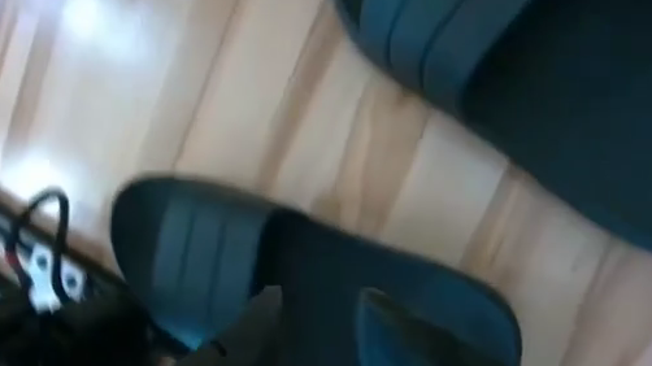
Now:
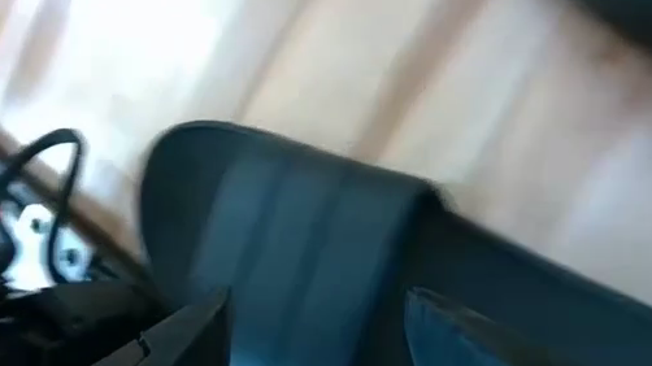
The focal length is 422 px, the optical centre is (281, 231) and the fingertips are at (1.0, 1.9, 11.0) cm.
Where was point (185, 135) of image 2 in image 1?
[136, 189]
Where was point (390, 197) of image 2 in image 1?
[254, 220]
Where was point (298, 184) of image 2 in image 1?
[204, 217]
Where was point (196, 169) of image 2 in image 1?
[147, 209]
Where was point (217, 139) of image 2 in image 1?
[157, 188]
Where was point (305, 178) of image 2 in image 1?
[207, 213]
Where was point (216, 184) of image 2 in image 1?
[161, 219]
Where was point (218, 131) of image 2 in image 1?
[157, 184]
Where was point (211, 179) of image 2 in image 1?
[157, 215]
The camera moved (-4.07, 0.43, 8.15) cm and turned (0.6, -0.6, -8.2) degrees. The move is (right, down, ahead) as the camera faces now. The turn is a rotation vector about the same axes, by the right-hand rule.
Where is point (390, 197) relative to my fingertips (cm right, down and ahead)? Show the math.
In image 1: (254, 220)
Lens distortion: small
Without the rotation = (254, 220) rotated by (-0.6, 0.6, 8.2) degrees = (260, 221)
Shift in x = 260 − 390 = -130 px
Pixels from centre = 260 − 281 = -21 px
Depth = (focal length × move right − pixels from centre × move ahead) ÷ shift = (422 × (-4.07) − (-21) × 8.15) ÷ (-130) = (-1717.54 − (-171.15)) ÷ (-130) = -1546.39 ÷ (-130) = 11.9 cm
Right of the camera = (x − centre x) × depth ÷ focal length = (390 − 281) × 11.9 ÷ 422 = 3.1 cm
Down from the camera = (y − centre y) × depth ÷ focal length = (197 − 231) × 11.9 ÷ 422 = -1.0 cm
From the fingertips = (right, down, depth) − fingertips = (3.1, -1.0, 11.9) − (1.0, 1.9, 11.0) = (2.1, -2.9, 0.9) cm
Would closing now pinch that exact spot? no
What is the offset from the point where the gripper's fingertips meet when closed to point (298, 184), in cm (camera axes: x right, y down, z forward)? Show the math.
In image 1: (204, 217)
Lens distortion: small
Without the rotation = (204, 217) rotated by (-0.6, 0.6, 8.2) degrees = (211, 211)
Shift in x = 211 − 298 = -87 px
Pixels from centre = 211 − 281 = -70 px
Depth = (focal length × move right − pixels from centre × move ahead) ÷ shift = (422 × (-4.07) − (-70) × 8.15) ÷ (-87) = (-1717.54 − (-570.5)) ÷ (-87) = -1147.04 ÷ (-87) = 13.2 cm
Right of the camera = (x − centre x) × depth ÷ focal length = (298 − 281) × 13.2 ÷ 422 = 0.5 cm
Down from the camera = (y − centre y) × depth ÷ focal length = (184 − 231) × 13.2 ÷ 422 = -1.5 cm
From the fingertips = (right, down, depth) − fingertips = (0.5, -1.5, 13.2) − (1.0, 1.9, 11.0) = (-0.5, -3.4, 2.2) cm
Would closing now pinch that exact spot? no
